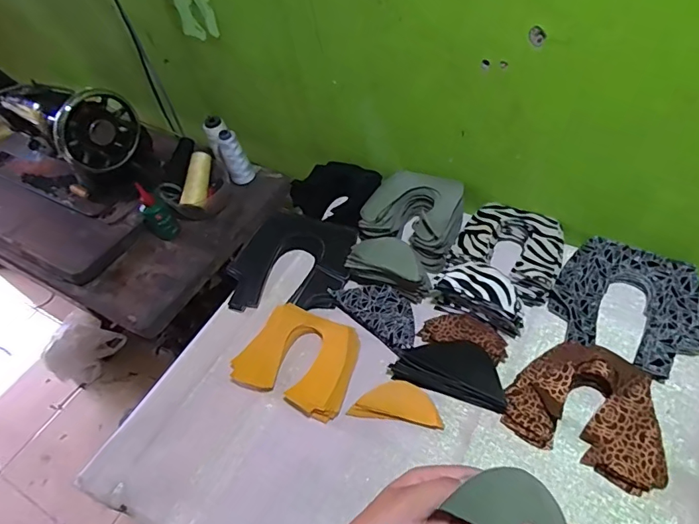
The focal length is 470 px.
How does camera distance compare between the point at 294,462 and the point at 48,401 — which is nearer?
the point at 294,462

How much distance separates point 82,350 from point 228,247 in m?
0.992

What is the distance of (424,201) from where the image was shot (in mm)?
810

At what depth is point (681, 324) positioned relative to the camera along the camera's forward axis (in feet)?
1.943

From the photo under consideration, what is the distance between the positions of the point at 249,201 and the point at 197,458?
0.468 m

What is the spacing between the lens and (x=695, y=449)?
53.4 centimetres

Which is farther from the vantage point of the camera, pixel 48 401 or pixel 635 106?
pixel 48 401

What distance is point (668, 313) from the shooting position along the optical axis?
60.4 centimetres

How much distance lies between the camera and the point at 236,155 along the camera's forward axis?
0.918 meters

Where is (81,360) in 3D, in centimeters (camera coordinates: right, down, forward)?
(-83.9, 30.4, 161.4)

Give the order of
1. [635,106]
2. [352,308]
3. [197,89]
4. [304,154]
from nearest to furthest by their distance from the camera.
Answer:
[635,106]
[352,308]
[304,154]
[197,89]

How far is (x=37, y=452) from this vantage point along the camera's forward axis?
1590 mm

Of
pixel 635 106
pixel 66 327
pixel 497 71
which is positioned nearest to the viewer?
pixel 635 106

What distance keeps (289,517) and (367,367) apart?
19.7 cm

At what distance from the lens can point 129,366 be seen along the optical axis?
166.7cm

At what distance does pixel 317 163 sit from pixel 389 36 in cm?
32.0

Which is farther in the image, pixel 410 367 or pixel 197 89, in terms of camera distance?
pixel 197 89

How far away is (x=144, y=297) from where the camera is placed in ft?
2.758

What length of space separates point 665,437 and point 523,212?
0.361m

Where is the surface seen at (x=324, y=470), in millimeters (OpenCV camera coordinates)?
(-28, 258, 609)

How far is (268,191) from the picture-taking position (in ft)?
3.091

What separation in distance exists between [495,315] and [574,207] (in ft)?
0.711

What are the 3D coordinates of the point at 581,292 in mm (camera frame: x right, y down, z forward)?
(337, 44, 650)
